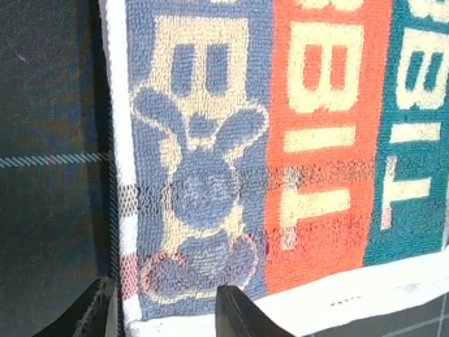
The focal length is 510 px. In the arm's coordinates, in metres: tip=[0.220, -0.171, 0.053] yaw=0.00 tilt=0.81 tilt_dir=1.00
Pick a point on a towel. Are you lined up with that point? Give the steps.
Towel: pixel (324, 78)
Where the gripper would land if lowered vertically: (120, 267)
Offset right in the image ≈ 0.089 m
Offset up in the image ≈ 0.066 m
Image right, in the arm's axes = (cos(yaw), sin(yaw)) = (cos(0.00), sin(0.00)) = (1.000, 0.000)
Image up, in the arm's axes = (-sin(yaw), cos(yaw)) = (0.000, 1.000)
Move = offset right * image right + offset up * image up = 0.089 * (1.000, 0.000) + 0.066 * (0.000, 1.000) = (0.089, 0.066) m
Target = tip + move = (0.220, -0.171) + (0.089, 0.066) = (0.309, -0.105) m
Length of the move = sqrt(0.089^2 + 0.066^2) = 0.111 m
Lined up (within 0.02 m)? 0.111 >= 0.02, so no
